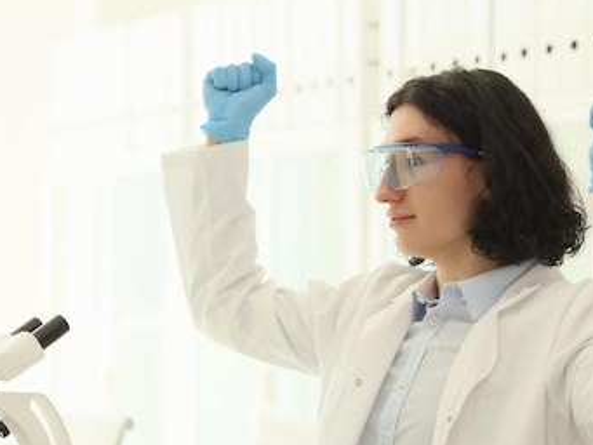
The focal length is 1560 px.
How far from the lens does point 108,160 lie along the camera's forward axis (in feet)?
15.6

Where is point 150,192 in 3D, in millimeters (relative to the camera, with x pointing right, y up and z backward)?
(-438, 91, -4651)

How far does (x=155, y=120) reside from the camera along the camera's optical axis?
4573 millimetres

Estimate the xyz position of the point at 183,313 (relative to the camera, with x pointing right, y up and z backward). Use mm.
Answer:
(-325, -263, -4464)

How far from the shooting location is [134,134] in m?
4.65

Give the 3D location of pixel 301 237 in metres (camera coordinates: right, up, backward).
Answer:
(0.01, -0.04, -4.12)

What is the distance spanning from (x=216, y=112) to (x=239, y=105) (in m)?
0.04

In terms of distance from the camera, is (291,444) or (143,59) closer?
(291,444)

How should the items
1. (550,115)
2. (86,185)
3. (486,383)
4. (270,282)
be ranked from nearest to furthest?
(486,383) < (270,282) < (550,115) < (86,185)

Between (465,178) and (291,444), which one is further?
(291,444)

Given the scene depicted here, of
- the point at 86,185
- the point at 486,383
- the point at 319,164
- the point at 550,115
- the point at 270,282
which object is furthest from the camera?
the point at 86,185

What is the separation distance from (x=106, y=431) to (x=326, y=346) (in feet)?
3.01

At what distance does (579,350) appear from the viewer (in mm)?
2071

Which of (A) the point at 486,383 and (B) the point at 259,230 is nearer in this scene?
(A) the point at 486,383

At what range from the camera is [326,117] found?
3964mm

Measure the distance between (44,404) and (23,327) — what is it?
0.44ft

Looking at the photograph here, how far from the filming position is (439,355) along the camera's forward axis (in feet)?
7.28

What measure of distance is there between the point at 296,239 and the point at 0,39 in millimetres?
1757

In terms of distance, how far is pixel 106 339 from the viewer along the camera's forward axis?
15.6ft

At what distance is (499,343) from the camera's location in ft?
6.99

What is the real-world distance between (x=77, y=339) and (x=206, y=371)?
685 millimetres

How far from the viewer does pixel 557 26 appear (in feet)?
11.1

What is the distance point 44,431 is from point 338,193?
75.4 inches
